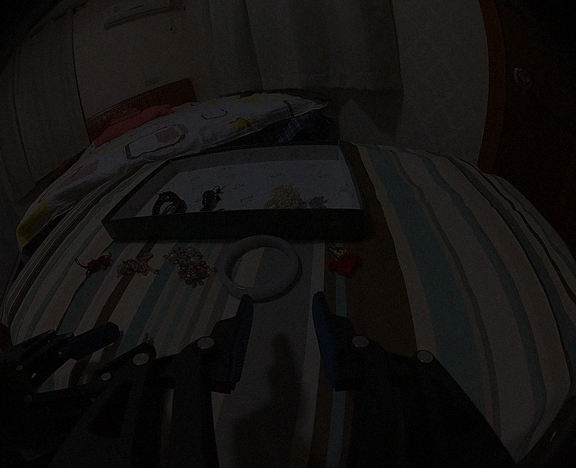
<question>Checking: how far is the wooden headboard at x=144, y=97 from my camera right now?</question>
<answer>Its depth is about 1.770 m.</answer>
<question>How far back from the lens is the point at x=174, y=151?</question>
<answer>The point at x=174, y=151 sits about 0.651 m away.</answer>
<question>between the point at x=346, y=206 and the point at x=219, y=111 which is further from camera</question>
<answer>The farther one is the point at x=219, y=111.</answer>
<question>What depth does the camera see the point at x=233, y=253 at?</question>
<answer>I'd estimate 0.201 m.</answer>
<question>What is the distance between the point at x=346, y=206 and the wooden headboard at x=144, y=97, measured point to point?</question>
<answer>Looks like 2.840 m.</answer>
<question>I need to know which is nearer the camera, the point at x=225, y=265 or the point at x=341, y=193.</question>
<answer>The point at x=225, y=265 sits closer.</answer>
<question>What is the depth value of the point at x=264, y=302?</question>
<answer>Estimated at 0.165 m.</answer>
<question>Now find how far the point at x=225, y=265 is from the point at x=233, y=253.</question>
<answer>About 0.016 m apart.</answer>
